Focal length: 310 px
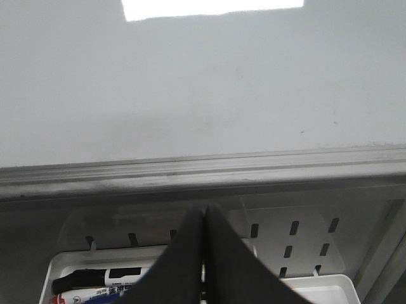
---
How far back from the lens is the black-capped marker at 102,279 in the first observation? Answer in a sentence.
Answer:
Measured from the camera, the black-capped marker at 102,279 in the first observation is 0.291 m away.
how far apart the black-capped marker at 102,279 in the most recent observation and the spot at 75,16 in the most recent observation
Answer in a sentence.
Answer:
The distance separating the black-capped marker at 102,279 in the most recent observation and the spot at 75,16 in the most recent observation is roughly 0.226 m.
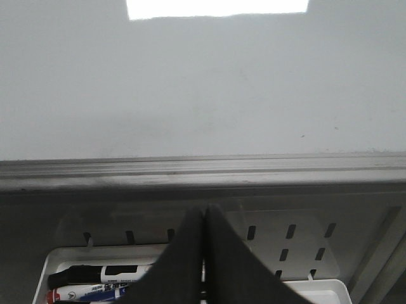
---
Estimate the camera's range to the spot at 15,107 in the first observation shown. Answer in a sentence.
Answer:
Seen from the camera, the spot at 15,107 in the first observation shown lies at a depth of 0.199 m.
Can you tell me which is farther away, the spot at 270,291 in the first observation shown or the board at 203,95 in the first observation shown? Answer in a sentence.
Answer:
Measured from the camera, the farther of the spot at 270,291 in the first observation shown and the board at 203,95 in the first observation shown is the board at 203,95 in the first observation shown.
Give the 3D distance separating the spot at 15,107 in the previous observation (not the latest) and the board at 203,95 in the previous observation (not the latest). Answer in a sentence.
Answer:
The vector from the spot at 15,107 in the previous observation (not the latest) to the board at 203,95 in the previous observation (not the latest) has a length of 0.120 m.
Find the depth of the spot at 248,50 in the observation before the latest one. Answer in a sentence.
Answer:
The image puts the spot at 248,50 in the observation before the latest one at a depth of 0.206 m.
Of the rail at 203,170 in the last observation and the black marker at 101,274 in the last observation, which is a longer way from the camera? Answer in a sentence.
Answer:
Of the pair the rail at 203,170 in the last observation and the black marker at 101,274 in the last observation, the one farther out is the black marker.
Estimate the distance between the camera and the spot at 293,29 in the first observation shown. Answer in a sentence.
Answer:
In camera coordinates, the spot at 293,29 in the first observation shown has a depth of 0.207 m.
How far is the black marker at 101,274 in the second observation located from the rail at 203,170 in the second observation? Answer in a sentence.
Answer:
The estimated distance from the rail at 203,170 in the second observation to the black marker at 101,274 in the second observation is 0.172 m.
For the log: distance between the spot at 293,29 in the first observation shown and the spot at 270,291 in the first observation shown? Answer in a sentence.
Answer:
The distance of the spot at 293,29 in the first observation shown from the spot at 270,291 in the first observation shown is about 0.184 m.
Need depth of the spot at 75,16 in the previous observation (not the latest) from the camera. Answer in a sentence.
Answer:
The spot at 75,16 in the previous observation (not the latest) has a depth from the camera of 0.204 m.
